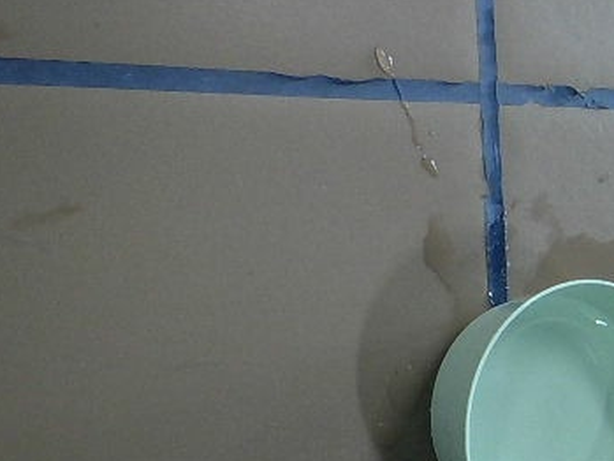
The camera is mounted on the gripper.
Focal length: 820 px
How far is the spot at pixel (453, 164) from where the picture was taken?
I'd estimate 36.7 centimeters.
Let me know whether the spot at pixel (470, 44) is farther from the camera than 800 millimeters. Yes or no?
No.
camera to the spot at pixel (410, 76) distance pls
Around 36.0 centimeters.
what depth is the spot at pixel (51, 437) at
I'd say 29.8 centimeters.
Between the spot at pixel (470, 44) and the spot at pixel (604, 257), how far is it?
It's about 12.1 centimeters.
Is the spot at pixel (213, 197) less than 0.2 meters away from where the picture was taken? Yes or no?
No.
